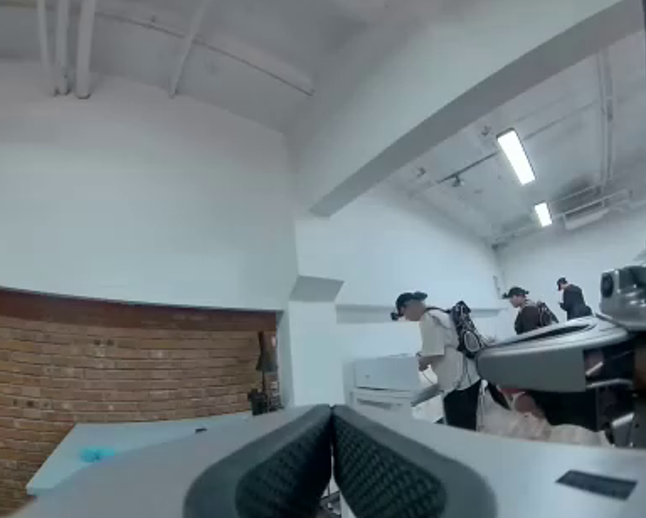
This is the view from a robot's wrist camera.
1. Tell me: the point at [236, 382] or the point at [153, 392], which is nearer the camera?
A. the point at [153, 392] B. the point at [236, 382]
A.
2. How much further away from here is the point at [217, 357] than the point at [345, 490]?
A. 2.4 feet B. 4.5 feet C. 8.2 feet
B.
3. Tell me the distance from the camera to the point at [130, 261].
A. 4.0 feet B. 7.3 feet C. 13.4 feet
A.
